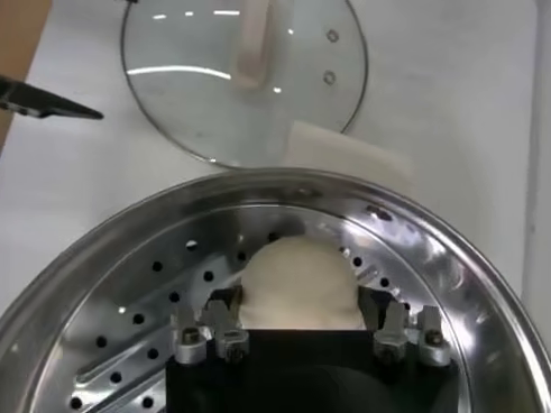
**Question:** Tell me how far into the scene the bun at <299, 283> sits, measured from the camera. In centimetres, please.
**Answer:** 22.0 cm

**Question:** How long would a straight line from the bun at <299, 283> to point <516, 340> be (centimetres)?
**Answer:** 11.9 cm

**Question:** Distance of point <355, 192> from the lens (centimetres)?
**Answer:** 25.0 cm

**Question:** What's the range from the camera to point <438, 40> (centimetres)?
**Answer:** 46.7 cm

**Question:** Need depth of point <216, 37> from the camera. In centimetres, please.
**Answer:** 42.4 cm

